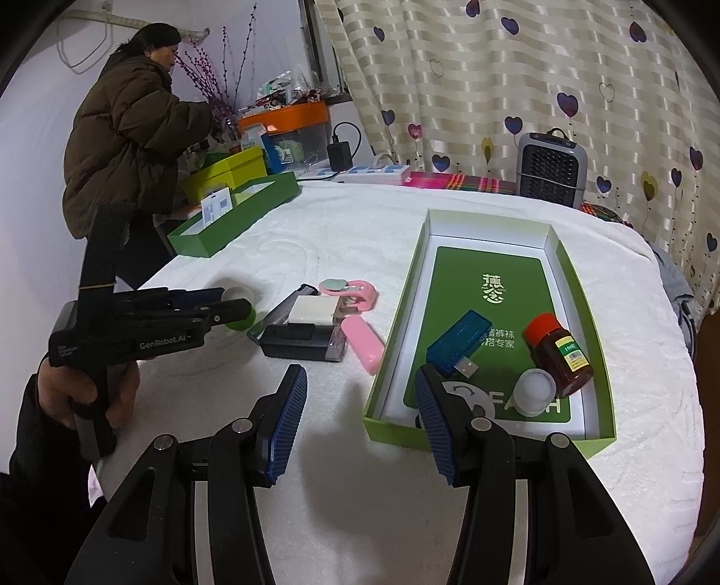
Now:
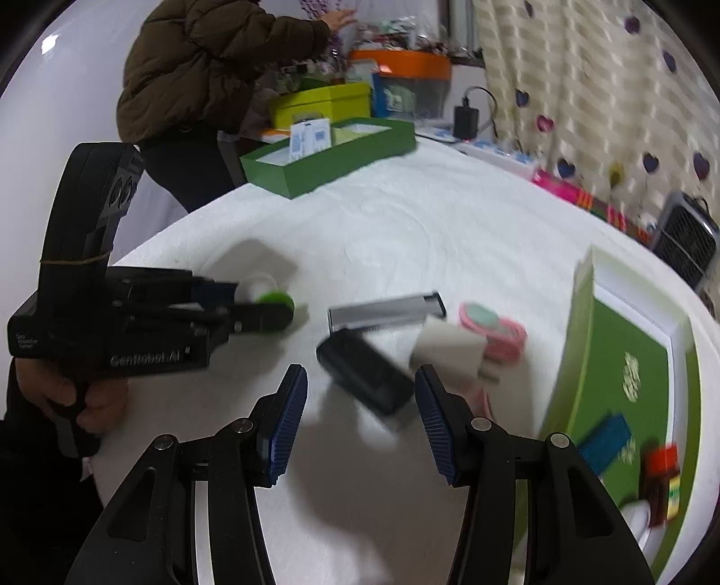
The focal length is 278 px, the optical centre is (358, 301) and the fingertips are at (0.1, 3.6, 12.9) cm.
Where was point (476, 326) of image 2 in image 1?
[331, 291]
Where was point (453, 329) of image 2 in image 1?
[316, 298]
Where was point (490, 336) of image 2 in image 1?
[341, 295]
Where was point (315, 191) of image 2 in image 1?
[226, 247]
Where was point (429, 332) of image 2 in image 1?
[299, 304]
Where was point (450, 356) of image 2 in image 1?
[313, 313]
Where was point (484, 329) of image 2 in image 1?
[337, 291]
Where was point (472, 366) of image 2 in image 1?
[328, 314]
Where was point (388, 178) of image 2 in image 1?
[277, 222]
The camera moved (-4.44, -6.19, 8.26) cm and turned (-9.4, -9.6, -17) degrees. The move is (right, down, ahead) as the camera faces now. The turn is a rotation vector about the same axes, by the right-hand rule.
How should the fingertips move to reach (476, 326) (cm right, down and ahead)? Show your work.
Same point in image 1: (331, 291)
Lens distortion: too large to triangulate
Estimated depth ≈ 15.4 cm
Right of the camera ≈ 7.0 cm
Down from the camera ≈ 1.5 cm
Offset = (right, down, depth) - fingertips = (7.0, 1.5, 15.4) - (0.1, 3.6, 12.9) = (6.9, -2.1, 2.5) cm
Is that point where the fingertips would close? no
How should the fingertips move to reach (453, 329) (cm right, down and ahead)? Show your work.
Same point in image 1: (316, 298)
Lens distortion: small
With the camera's turn undone = (316, 298) rotated by (9.4, 9.6, 17) degrees = (372, 247)
Shift in y = 247 - 329 = -82 px
Pixels from centre = 247 - 301 = -54 px
Depth = (focal length * move down - pixels from centre * move ahead) / shift = (278 * (-6.19) - (-54) * 8.26) / (-82) = (-1720.82 - (-446.04)) / (-82) = -1274.78 / (-82) = 15.5 cm
Right of the camera ≈ 5.6 cm
Down from the camera ≈ 1.6 cm
Offset = (right, down, depth) - fingertips = (5.6, 1.6, 15.5) - (0.1, 3.6, 12.9) = (5.5, -2.0, 2.6) cm
Is that point where the fingertips would close? no
